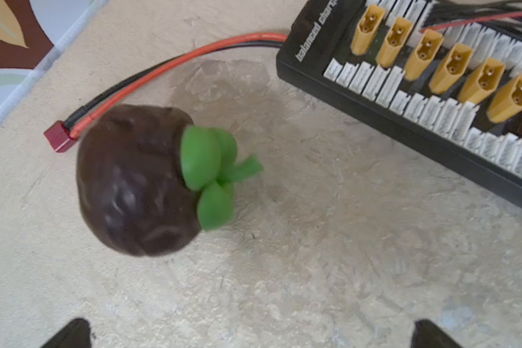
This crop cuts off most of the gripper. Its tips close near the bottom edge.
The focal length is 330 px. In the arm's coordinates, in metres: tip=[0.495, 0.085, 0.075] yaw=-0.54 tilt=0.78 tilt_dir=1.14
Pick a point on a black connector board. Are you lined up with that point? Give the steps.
Black connector board: pixel (446, 128)
Spot straight below the gripper: (259, 315)
Offset right in the image ≈ 0.086 m
Offset up in the image ≈ 0.076 m
Image right, in the arm's axes = (cos(yaw), sin(yaw)) = (cos(-0.54), sin(-0.54)) = (0.858, -0.514)
Image up, in the arm's axes = (-sin(yaw), cos(yaw)) = (0.514, 0.858)
Move = offset right * image right + offset up * image up = 0.086 * (0.858, -0.514) + 0.076 * (0.514, 0.858) = (0.113, 0.021) m
Goal = tip + move = (0.495, 0.085) + (0.113, 0.021) = (0.608, 0.106) m
Distance to move = sqrt(0.113^2 + 0.021^2) = 0.115 m
Lined up (within 0.02 m)? 0.115 >= 0.02, so no
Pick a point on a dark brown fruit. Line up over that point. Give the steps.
Dark brown fruit: pixel (150, 204)
Spot straight below the gripper: (259, 315)
Offset right in the image ≈ -0.034 m
Offset up in the image ≈ 0.040 m
Image right, in the arm's axes = (cos(yaw), sin(yaw)) = (cos(-0.54), sin(-0.54)) = (0.858, -0.514)
Image up, in the arm's axes = (-sin(yaw), cos(yaw)) = (0.514, 0.858)
Move = offset right * image right + offset up * image up = -0.034 * (0.858, -0.514) + 0.040 * (0.514, 0.858) = (-0.009, 0.052) m
Goal = tip + move = (0.495, 0.085) + (-0.009, 0.052) = (0.486, 0.137) m
Distance to move = sqrt((-0.009)^2 + 0.052^2) = 0.053 m
Already lined up (within 0.02 m)? 0.053 >= 0.02, so no
